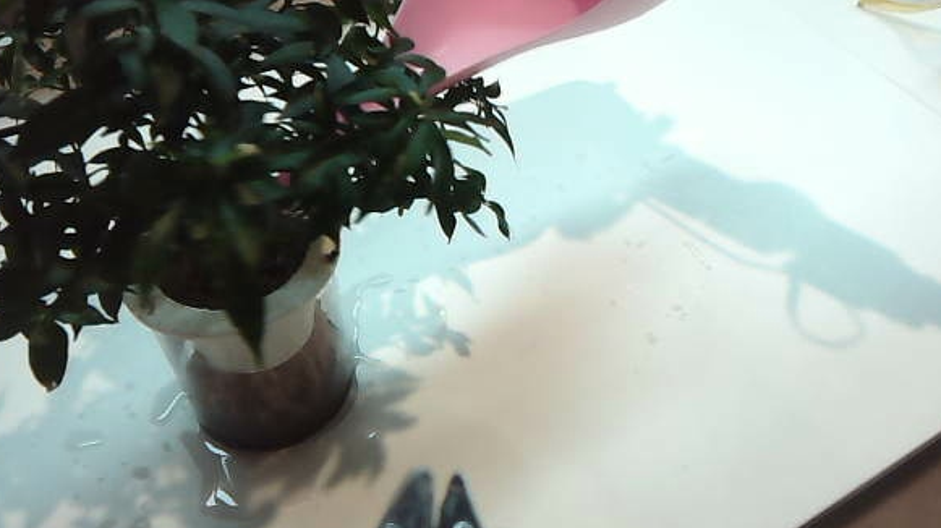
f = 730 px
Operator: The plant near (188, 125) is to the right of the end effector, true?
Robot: no
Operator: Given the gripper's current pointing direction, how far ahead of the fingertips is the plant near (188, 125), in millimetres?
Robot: 152 mm forward.
